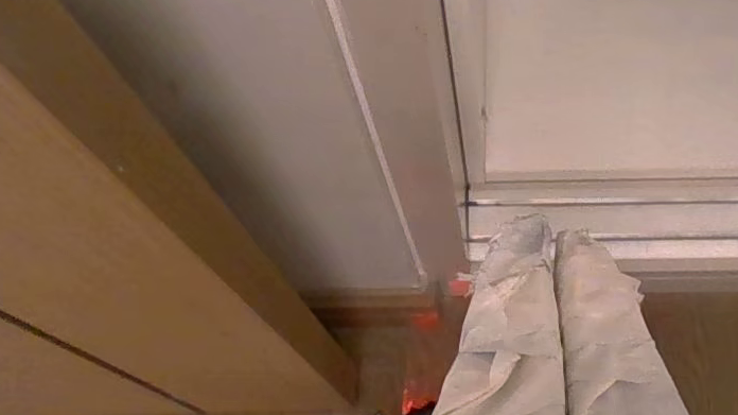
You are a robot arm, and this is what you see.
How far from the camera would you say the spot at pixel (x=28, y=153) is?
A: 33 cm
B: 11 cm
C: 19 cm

A

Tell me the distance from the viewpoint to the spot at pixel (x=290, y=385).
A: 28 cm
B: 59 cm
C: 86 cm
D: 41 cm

B

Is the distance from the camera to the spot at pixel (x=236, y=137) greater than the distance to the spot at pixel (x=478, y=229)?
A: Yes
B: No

B

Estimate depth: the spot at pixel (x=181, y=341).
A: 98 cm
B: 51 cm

B

